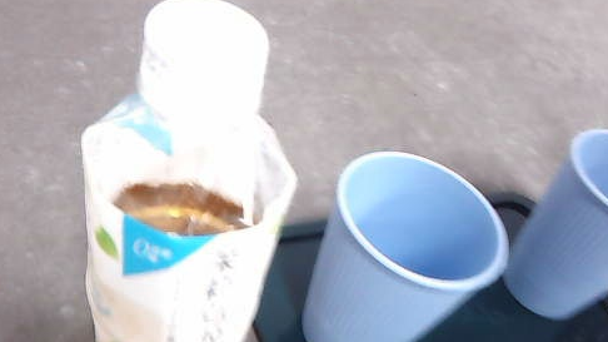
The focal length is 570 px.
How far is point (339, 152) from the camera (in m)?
0.46
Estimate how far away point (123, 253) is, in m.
0.16
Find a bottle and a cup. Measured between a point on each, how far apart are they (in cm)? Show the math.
Bottle: at (192, 179), depth ≈ 15.8 cm
Cup: at (414, 241), depth ≈ 31.6 cm
Offset across the image ≈ 9.9 cm
Depth offset = 31.6 - 15.8 = 15.8 cm
Straight-line distance = √(offset across the image² + depth offset²) = √(9.9² + 15.8²) = 18.6 cm
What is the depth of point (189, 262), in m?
0.16
